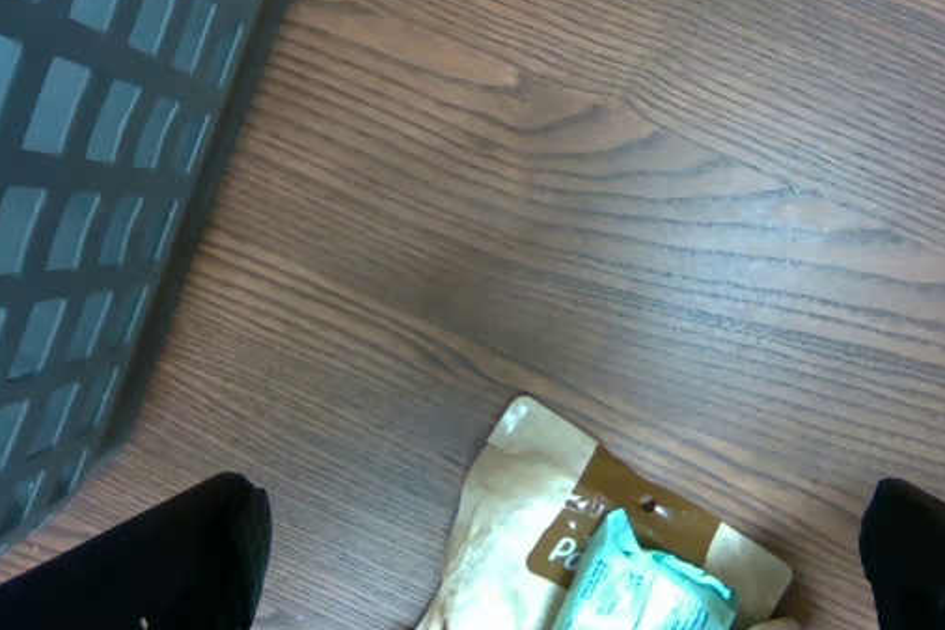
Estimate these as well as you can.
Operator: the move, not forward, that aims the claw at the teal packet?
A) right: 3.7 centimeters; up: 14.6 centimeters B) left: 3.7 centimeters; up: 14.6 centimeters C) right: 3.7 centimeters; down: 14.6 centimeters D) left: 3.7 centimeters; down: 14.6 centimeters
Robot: C) right: 3.7 centimeters; down: 14.6 centimeters
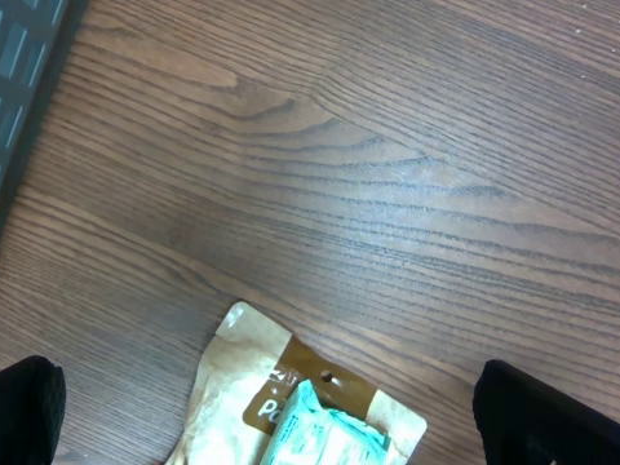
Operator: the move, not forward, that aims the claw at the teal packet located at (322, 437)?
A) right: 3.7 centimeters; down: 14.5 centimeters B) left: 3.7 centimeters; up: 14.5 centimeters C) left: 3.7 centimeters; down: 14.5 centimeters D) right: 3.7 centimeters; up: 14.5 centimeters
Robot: A) right: 3.7 centimeters; down: 14.5 centimeters
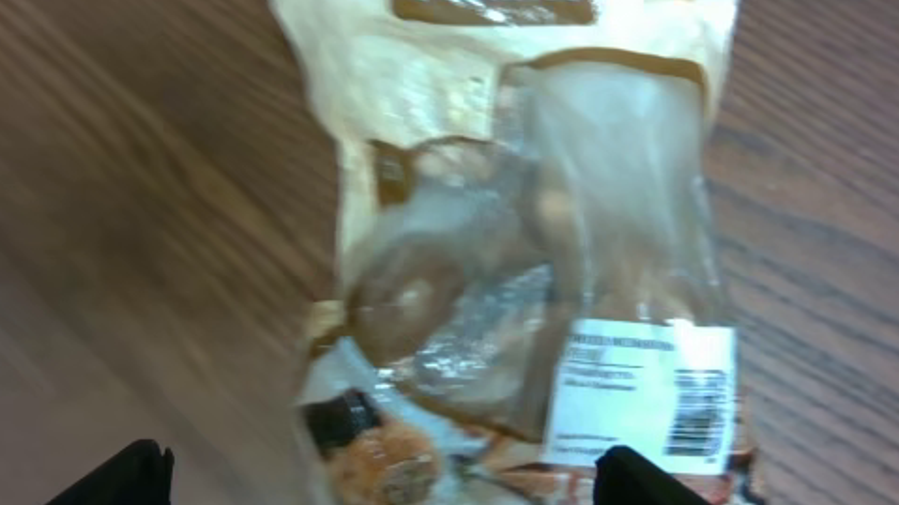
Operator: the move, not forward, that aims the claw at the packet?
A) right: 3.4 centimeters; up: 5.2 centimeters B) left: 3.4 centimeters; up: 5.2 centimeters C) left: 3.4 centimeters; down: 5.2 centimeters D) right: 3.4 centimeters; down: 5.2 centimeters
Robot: A) right: 3.4 centimeters; up: 5.2 centimeters
